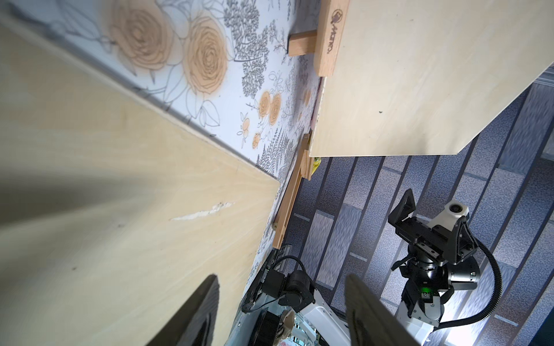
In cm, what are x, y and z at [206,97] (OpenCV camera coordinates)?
(-4.8, -4.6, 12.8)

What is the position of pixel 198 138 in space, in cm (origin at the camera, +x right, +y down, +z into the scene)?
(-5.1, -1.9, 12.1)

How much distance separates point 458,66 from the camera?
239 mm

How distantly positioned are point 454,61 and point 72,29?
33.4cm

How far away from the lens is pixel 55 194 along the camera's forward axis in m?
0.063

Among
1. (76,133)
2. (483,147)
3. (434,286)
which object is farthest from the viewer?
(483,147)

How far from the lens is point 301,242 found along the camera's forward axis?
2.848ft

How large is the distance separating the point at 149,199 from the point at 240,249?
0.658 feet

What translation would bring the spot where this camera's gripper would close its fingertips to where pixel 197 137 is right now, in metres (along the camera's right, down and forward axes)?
(-0.051, -0.070, 0.025)

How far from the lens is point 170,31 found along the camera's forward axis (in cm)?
9.2

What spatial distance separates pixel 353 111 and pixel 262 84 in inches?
5.75

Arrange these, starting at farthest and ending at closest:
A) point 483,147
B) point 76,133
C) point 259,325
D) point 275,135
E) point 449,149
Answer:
point 259,325 → point 483,147 → point 449,149 → point 275,135 → point 76,133

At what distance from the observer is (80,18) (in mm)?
62

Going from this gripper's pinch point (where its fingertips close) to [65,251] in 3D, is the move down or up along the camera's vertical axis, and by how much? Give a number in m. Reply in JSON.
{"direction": "up", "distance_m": 0.024}

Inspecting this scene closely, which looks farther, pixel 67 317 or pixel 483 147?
pixel 483 147

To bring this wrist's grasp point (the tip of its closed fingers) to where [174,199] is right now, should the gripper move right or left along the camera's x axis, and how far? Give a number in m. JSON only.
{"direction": "left", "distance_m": 0.064}

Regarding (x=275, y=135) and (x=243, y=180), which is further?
(x=275, y=135)

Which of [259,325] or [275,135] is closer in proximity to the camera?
[275,135]

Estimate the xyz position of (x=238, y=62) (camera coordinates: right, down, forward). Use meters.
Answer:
(-0.032, -0.080, 0.151)

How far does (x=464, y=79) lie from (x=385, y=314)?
32.0cm

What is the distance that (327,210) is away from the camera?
32.42 inches

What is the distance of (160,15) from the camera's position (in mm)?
85

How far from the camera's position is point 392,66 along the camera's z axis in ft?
0.763

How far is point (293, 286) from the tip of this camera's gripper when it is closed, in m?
0.492

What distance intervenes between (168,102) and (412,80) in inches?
11.08

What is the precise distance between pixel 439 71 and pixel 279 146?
0.236m

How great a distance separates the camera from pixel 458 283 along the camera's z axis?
0.410 meters
